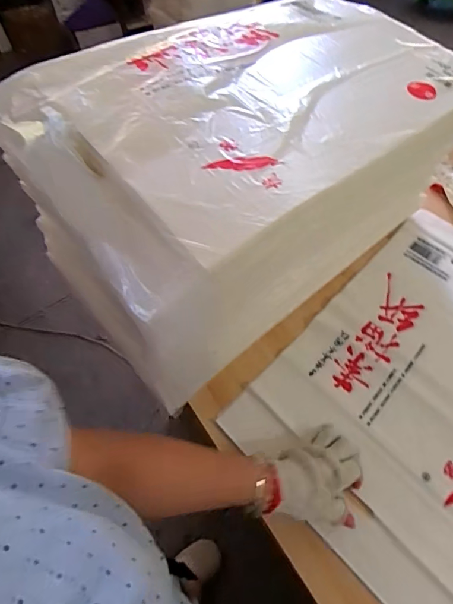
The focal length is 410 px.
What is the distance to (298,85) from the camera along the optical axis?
475mm

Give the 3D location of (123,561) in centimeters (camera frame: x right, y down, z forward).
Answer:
(-6.3, 16.5, 31.8)

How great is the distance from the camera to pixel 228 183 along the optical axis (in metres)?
0.397

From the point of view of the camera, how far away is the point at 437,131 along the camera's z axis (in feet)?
1.498

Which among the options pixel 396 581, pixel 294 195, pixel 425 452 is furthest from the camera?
pixel 425 452

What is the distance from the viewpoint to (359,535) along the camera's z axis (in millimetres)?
540

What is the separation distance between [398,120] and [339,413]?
41.6 centimetres

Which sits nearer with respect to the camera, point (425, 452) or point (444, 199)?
point (425, 452)

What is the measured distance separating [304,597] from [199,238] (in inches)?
41.26

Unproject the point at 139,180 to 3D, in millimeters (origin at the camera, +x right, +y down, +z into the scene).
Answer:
(-84, -123, 404)

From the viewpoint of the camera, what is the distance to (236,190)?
0.393 meters

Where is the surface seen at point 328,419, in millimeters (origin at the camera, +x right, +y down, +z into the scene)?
(150, 163, 611)

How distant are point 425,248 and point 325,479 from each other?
472mm

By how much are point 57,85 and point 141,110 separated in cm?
12.6

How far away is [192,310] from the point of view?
400mm

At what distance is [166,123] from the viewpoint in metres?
0.436

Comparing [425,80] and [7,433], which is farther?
[425,80]

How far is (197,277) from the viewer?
358 mm

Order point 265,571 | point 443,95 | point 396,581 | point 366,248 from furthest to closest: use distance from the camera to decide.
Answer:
point 265,571 > point 366,248 > point 396,581 > point 443,95

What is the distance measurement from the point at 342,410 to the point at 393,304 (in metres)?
0.208

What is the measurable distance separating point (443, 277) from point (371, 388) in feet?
0.888

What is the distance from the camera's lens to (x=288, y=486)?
0.505 m

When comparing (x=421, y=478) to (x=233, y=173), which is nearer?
(x=233, y=173)
